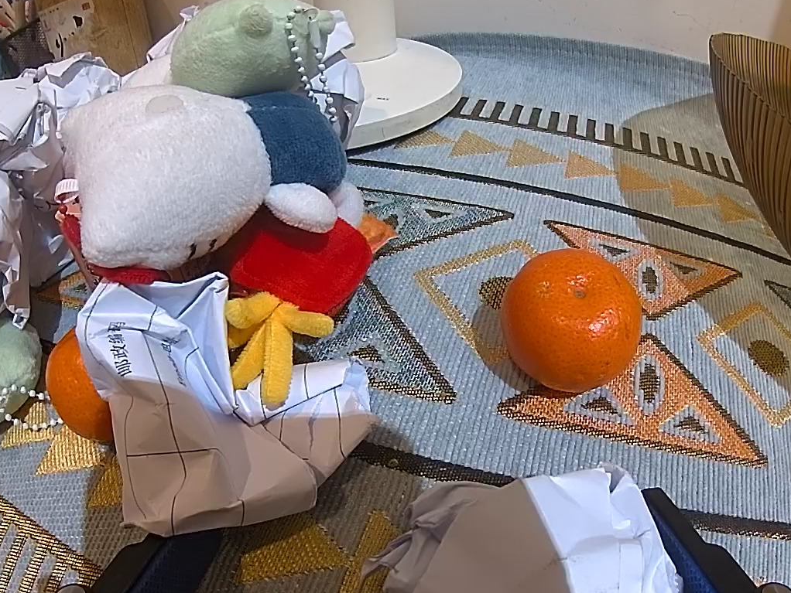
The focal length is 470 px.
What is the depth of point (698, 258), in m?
0.170
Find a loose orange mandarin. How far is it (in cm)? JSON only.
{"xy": [570, 320], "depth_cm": 11.5}
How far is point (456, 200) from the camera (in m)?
0.189
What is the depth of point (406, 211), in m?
0.185
